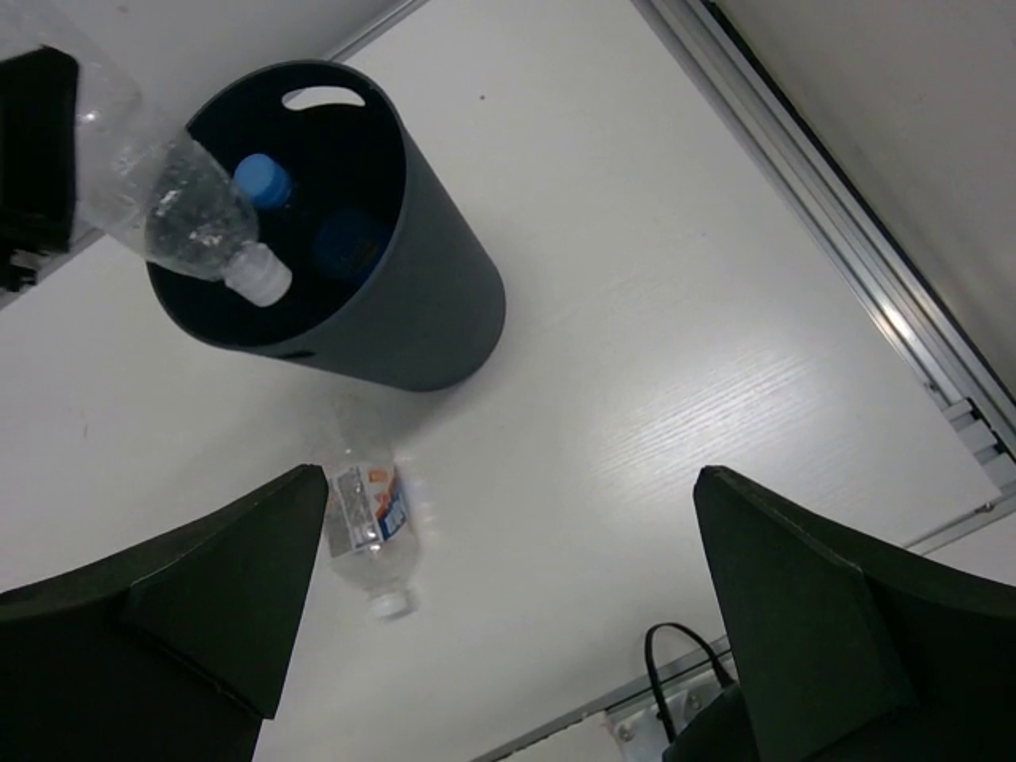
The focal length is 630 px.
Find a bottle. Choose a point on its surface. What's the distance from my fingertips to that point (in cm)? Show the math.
Where the fingertips would meet: pixel (507, 479), depth ~ 14.9 cm
Bottle: pixel (369, 527), depth ~ 51.7 cm
Ahead = object depth - fingertip depth = 51.7 - 14.9 = 36.8 cm
Right of the fingertips ~ -12.2 cm
Down from the fingertips ~ 9.4 cm
Total distance = sqrt(ahead**2 + right**2 + down**2) = sqrt(36.8**2 + (-12.2)**2 + 9.4**2) = 39.9 cm
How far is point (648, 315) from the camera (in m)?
0.547
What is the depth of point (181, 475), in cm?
65.1
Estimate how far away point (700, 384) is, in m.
0.525
